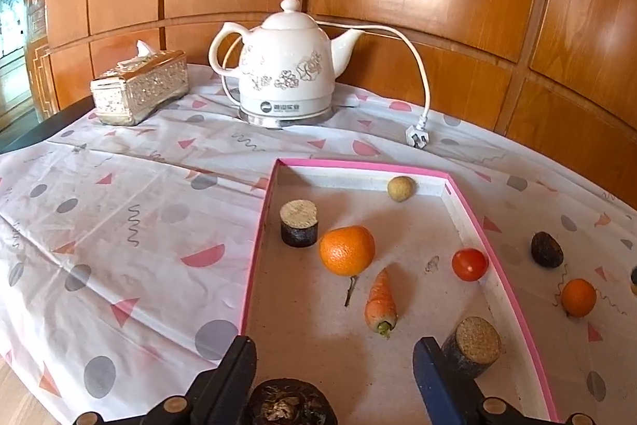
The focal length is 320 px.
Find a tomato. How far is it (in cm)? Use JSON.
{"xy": [469, 263], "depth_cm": 24.1}
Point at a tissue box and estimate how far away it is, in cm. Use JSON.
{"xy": [139, 87], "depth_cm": 41.1}
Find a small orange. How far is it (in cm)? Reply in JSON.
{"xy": [578, 297], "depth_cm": 23.5}
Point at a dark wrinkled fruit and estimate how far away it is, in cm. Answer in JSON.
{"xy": [291, 422], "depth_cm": 14.2}
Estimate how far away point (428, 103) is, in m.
0.385
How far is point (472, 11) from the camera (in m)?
0.350
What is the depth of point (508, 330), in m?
0.208
